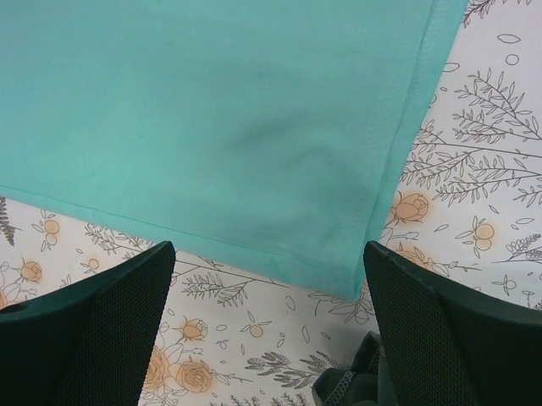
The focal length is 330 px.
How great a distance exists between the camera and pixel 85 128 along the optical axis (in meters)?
0.231

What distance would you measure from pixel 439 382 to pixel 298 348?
159 mm

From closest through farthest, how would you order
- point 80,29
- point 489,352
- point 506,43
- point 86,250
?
point 489,352
point 506,43
point 80,29
point 86,250

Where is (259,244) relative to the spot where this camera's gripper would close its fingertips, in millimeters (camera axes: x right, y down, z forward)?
(-6, 6, 73)

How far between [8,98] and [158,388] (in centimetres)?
24.4

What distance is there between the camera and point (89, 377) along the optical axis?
81mm

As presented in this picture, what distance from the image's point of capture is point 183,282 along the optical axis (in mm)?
238

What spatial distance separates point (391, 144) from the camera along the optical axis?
197mm

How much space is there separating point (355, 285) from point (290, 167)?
3.42 inches

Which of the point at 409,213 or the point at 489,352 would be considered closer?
the point at 489,352

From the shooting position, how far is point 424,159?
0.641ft

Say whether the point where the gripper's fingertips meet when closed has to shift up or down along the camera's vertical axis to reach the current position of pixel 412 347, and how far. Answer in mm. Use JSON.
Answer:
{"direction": "down", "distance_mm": 23}

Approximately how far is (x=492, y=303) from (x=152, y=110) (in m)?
0.212

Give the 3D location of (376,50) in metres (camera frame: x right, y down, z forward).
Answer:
(0.061, -0.090, 0.190)

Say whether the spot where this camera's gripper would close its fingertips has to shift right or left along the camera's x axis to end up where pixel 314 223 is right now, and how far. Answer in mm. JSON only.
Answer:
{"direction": "right", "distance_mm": 29}

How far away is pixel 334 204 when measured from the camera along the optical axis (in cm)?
20.9

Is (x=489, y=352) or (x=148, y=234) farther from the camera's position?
(x=148, y=234)

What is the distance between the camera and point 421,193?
199 mm

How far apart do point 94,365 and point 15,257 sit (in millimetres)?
238

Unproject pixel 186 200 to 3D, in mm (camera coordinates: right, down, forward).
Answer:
(-58, -4, 226)

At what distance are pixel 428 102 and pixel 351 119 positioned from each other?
44mm

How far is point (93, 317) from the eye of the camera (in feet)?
0.270

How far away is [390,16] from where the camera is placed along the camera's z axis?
0.186 m

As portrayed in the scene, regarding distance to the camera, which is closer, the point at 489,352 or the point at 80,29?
the point at 489,352

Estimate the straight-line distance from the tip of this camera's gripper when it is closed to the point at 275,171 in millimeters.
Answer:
76

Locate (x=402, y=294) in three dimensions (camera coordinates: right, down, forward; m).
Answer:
(0.042, 0.028, 0.106)

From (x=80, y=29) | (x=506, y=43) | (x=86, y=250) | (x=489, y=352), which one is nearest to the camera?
(x=489, y=352)
